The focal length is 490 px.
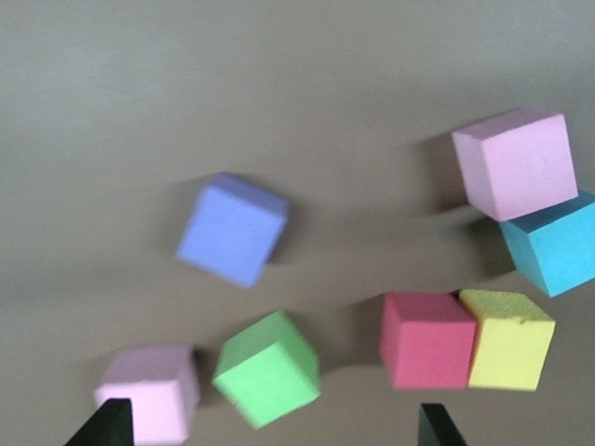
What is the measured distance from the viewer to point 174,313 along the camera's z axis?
0.427 metres

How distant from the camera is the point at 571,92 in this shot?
38.5cm

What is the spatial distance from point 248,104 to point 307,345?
0.217 metres

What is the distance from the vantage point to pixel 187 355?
1.390 ft

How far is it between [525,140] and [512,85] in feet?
0.231

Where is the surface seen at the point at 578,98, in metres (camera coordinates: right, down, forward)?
(0.225, -0.100, 0.386)

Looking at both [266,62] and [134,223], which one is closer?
[266,62]

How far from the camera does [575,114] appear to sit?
390 mm

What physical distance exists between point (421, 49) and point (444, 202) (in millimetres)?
123

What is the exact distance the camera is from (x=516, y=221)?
0.377 metres

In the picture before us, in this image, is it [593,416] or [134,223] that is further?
[593,416]

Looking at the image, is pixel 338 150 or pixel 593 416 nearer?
pixel 338 150

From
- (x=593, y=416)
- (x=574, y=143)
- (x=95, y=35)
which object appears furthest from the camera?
(x=593, y=416)

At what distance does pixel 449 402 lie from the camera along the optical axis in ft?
1.513

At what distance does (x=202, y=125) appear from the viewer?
384mm

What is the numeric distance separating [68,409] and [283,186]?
0.294 m

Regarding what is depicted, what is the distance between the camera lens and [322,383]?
0.451m

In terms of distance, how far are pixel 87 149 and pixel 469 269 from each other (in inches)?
13.17

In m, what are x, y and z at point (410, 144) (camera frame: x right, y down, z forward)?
(0.091, -0.063, 0.393)

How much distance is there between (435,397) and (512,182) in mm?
231

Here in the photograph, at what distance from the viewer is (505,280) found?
42.9 centimetres

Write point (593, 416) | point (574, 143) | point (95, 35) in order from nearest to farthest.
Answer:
1. point (95, 35)
2. point (574, 143)
3. point (593, 416)

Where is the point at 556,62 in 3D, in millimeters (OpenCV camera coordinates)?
(203, -126, 378)
